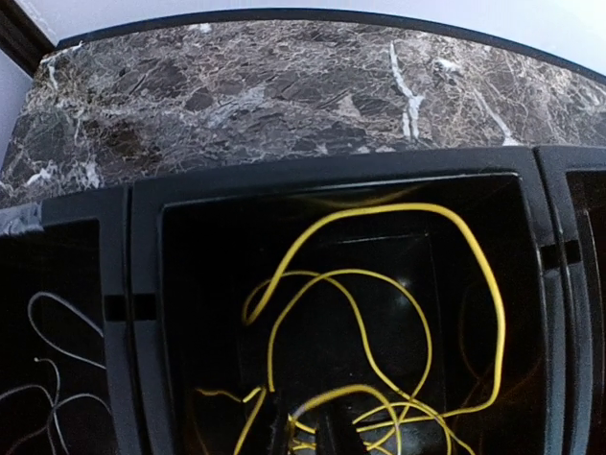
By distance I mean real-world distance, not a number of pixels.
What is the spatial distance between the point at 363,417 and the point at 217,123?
0.159 meters

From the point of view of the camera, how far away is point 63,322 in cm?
14.4

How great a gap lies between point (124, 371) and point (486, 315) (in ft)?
0.397

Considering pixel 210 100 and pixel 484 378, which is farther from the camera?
pixel 210 100

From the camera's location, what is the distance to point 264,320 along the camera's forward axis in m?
0.147

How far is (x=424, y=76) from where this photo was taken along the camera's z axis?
0.179 meters

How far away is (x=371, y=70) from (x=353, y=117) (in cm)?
3.7

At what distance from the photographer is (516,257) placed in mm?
86

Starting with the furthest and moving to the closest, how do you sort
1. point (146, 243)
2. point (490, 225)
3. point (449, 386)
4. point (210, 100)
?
point (210, 100) → point (449, 386) → point (490, 225) → point (146, 243)

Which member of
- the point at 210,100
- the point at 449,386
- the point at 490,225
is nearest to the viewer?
the point at 490,225

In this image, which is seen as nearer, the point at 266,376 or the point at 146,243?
the point at 146,243

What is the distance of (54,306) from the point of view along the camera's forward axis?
0.475 feet

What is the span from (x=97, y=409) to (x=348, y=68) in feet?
0.794

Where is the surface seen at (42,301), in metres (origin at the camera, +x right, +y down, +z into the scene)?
(-0.150, 0.043, 0.145)

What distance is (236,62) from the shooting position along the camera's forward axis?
0.182m

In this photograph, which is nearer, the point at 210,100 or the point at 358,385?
the point at 358,385

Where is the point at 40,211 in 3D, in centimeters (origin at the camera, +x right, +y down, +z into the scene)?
(-8.3, -0.5, 8.1)

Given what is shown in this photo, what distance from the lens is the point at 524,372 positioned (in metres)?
0.080

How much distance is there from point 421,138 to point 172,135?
0.140 m

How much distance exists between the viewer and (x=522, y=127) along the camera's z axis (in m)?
0.172

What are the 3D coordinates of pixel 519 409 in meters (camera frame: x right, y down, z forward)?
(0.072, 0.059, 0.081)

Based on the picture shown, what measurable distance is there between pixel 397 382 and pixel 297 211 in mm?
101

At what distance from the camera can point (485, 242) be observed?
10.2 cm
